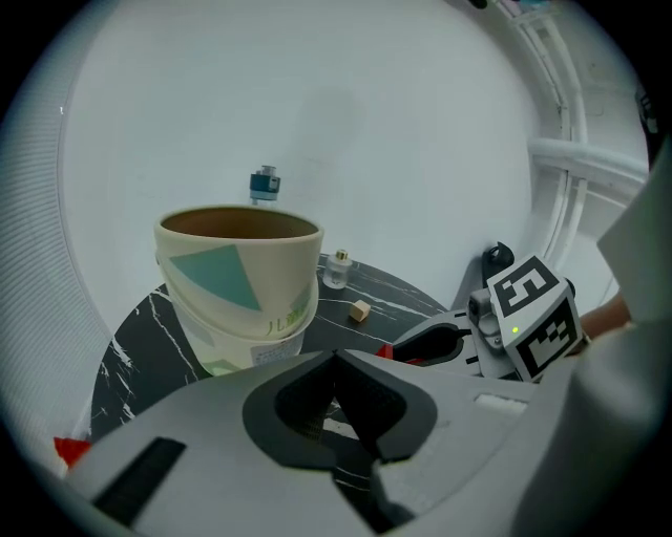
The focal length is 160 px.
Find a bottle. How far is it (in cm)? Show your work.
Pixel: (334, 277)
Edges: (332, 288), (342, 250)
Size in the image = sqrt((342 - 332)^2 + (288 - 250)^2) = 39 px
True size: about 10.1 cm
Distance = focal length * true size / size in the image = 160 * 10.1 / 39 = 41.4 cm
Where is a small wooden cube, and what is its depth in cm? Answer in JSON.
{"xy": [360, 308], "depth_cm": 31.5}
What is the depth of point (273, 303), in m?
0.125
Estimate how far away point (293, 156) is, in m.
0.516
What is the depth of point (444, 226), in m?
0.796
